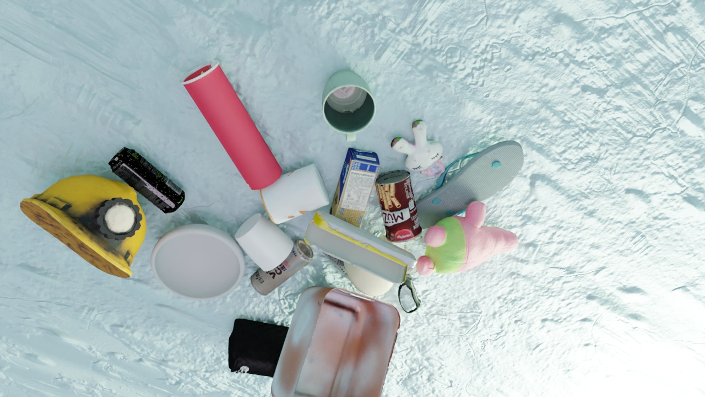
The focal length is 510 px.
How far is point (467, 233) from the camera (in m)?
0.958
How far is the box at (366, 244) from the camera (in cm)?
93.4
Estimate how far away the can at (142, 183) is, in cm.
90.5
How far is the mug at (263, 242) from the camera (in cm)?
99.1
